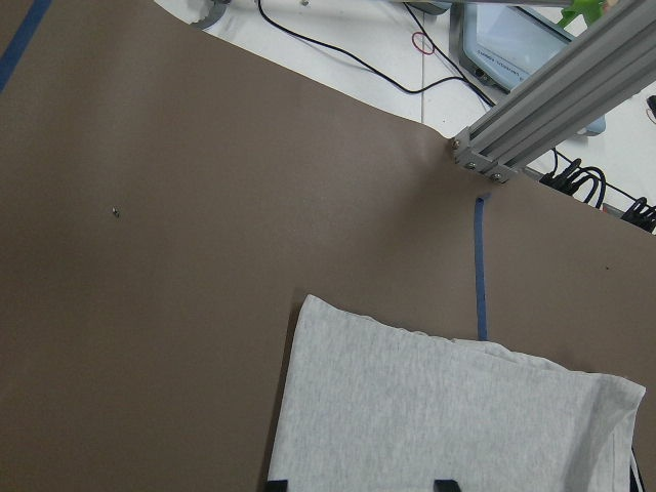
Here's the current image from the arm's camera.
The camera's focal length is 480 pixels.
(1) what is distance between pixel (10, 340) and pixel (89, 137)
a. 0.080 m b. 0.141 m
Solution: b.
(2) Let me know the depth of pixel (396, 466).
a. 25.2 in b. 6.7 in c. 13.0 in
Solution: c.
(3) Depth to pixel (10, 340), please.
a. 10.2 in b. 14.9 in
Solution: a.
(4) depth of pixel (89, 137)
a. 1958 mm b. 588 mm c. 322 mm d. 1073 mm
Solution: c.
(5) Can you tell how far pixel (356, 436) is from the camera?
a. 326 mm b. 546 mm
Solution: a.
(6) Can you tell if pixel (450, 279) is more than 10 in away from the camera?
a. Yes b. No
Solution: a.
